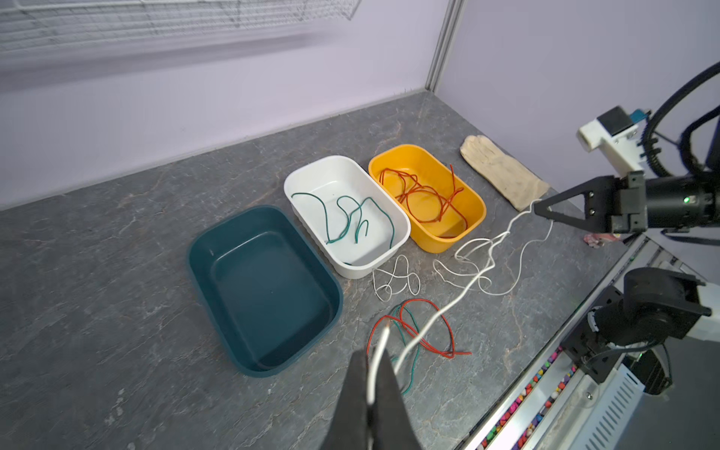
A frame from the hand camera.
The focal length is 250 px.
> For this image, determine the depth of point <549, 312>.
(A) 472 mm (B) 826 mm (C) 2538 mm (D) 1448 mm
A
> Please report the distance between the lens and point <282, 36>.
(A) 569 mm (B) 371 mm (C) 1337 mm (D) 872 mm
A
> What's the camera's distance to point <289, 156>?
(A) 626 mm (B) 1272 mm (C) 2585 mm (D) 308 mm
A
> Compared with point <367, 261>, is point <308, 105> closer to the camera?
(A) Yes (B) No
B
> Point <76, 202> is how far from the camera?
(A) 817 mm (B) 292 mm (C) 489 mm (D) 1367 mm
C
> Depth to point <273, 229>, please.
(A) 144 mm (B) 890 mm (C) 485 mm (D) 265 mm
C
